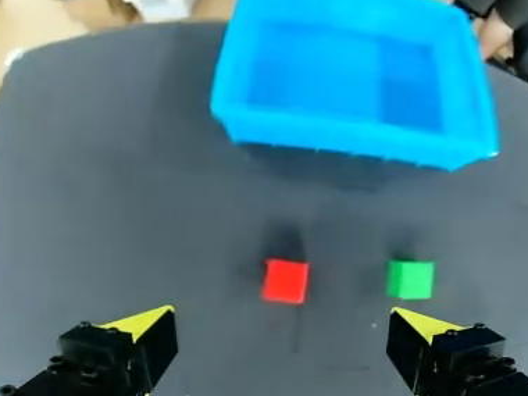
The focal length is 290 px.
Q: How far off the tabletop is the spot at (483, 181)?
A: 0.000 m
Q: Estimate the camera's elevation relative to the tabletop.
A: 0.249 m
